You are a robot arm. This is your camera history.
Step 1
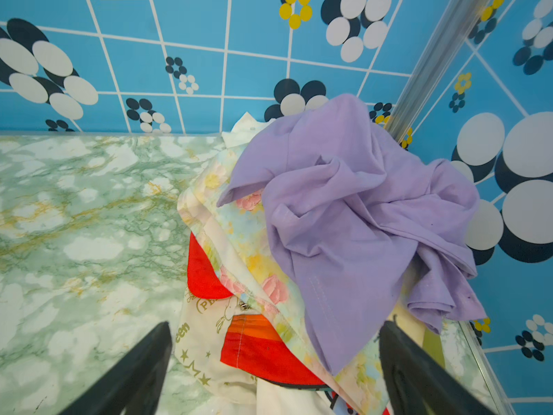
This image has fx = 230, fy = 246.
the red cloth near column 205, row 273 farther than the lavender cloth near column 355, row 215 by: 0.070 m.
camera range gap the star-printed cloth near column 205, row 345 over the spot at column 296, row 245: 0.061 m.
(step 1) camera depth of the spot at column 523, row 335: 0.327 m.
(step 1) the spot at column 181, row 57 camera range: 0.421 m.
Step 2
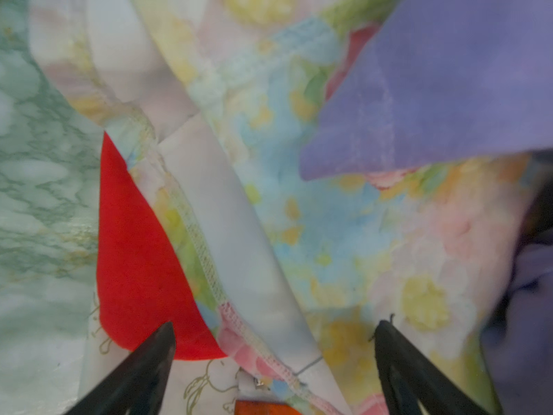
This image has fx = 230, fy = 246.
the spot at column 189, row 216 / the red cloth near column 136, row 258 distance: 0.032 m.
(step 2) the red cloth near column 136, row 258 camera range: 0.111 m.
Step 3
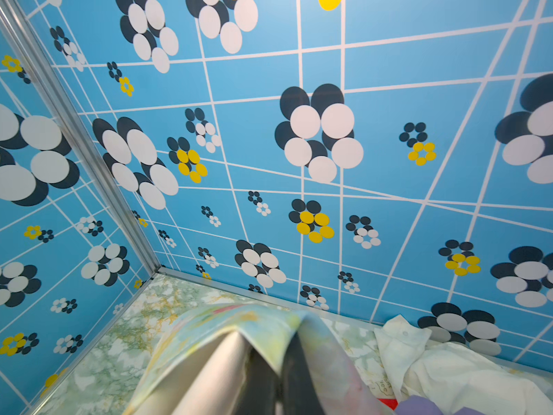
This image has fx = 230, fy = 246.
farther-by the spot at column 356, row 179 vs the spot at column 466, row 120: 0.106 m.
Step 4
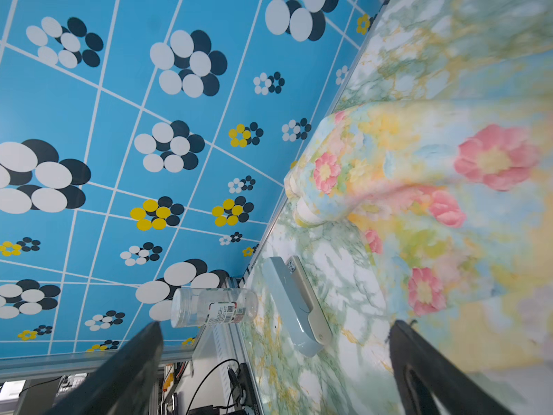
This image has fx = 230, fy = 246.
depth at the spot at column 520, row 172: 0.168 m.
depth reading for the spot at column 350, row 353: 0.319 m.
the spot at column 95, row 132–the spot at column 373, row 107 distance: 0.421 m.
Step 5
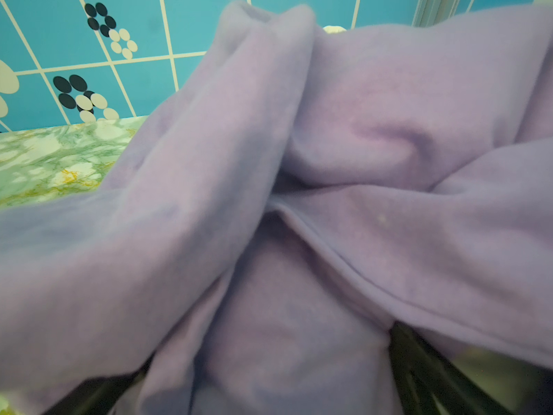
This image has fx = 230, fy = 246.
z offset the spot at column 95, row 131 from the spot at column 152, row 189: 0.292 m.
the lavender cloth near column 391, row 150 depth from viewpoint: 0.079 m.
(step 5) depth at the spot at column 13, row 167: 0.309 m.
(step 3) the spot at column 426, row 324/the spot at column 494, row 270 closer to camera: The spot at column 494, row 270.
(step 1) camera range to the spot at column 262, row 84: 0.471 m.
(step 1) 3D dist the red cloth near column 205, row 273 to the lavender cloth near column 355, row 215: 0.214 m.
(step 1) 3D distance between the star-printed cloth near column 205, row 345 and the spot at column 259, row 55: 0.457 m.
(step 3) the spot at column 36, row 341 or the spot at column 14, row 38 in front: The spot at column 14, row 38.
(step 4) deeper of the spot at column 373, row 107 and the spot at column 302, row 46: The spot at column 302, row 46.
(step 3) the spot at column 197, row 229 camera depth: 0.689 m.
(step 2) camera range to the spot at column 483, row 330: 0.107 m.
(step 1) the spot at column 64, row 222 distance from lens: 0.376 m.
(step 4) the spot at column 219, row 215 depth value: 0.547 m.
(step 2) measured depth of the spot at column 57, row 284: 0.116 m.
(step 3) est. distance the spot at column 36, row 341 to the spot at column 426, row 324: 0.987 m.
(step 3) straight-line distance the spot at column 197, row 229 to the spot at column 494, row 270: 0.688 m.
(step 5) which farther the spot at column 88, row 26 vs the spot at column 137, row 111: The spot at column 137, row 111.
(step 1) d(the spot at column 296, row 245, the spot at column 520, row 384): 0.382 m.
